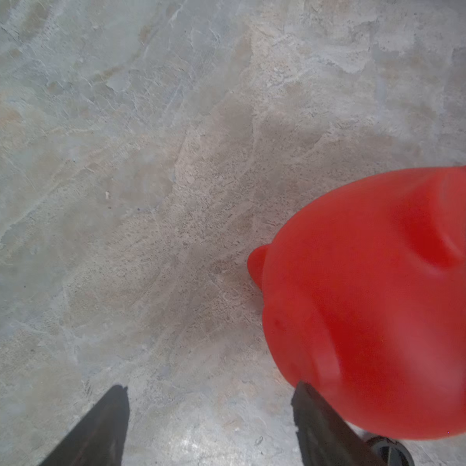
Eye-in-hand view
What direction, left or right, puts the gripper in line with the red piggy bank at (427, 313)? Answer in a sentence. Aligning the TCP with the red piggy bank at (427, 313) requires a shift to the right.
